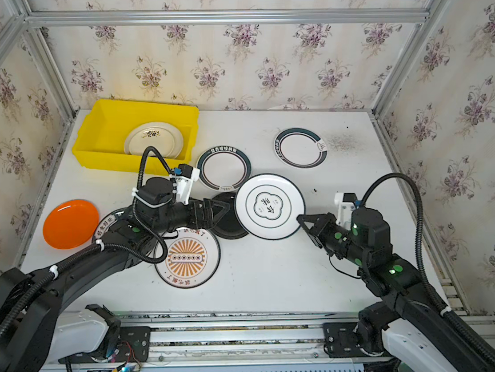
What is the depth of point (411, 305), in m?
0.548
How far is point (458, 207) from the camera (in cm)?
91.5
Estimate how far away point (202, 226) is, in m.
0.729
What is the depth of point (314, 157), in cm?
109.6
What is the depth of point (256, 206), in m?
0.836
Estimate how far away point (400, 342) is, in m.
0.601
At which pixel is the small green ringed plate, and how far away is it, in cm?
(300, 147), 113.2 cm
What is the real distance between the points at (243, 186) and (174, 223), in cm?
22.7
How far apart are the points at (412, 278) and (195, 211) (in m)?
0.431
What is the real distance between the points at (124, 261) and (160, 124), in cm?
63.1
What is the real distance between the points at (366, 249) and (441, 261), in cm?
45.3
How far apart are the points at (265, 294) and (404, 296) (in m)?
0.344
